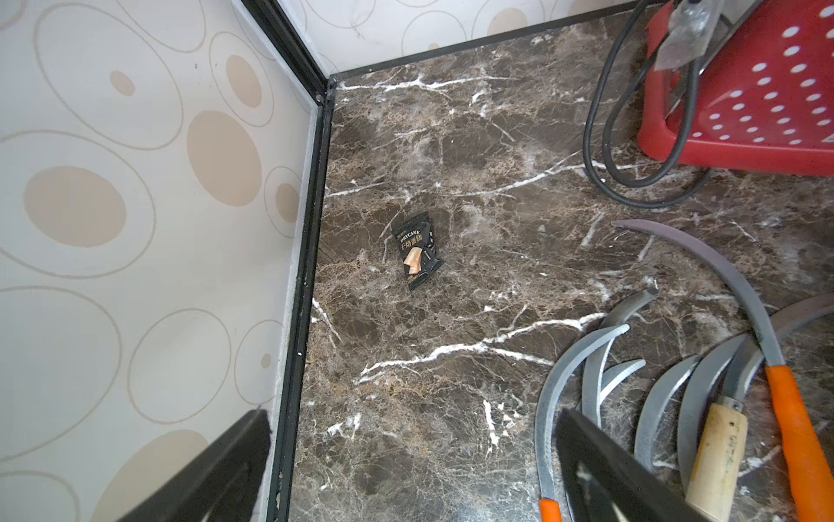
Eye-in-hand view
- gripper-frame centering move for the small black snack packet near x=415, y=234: 0.2 cm right, 4.5 cm down
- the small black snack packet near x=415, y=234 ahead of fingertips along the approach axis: 26.4 cm
